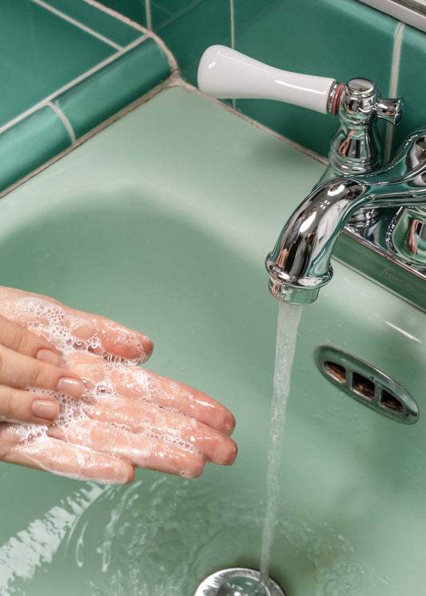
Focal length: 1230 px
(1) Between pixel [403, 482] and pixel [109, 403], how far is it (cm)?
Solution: approx. 17.3cm
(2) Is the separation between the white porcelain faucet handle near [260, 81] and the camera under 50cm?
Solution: no
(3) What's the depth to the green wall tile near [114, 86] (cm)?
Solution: approx. 72.4cm
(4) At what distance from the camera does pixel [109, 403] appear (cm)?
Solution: approx. 63.7cm
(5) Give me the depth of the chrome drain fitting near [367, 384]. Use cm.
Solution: approx. 67.6cm
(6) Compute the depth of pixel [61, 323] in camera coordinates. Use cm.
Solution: approx. 66.0cm
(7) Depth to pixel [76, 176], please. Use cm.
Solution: approx. 70.5cm
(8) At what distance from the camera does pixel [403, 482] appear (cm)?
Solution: approx. 68.5cm
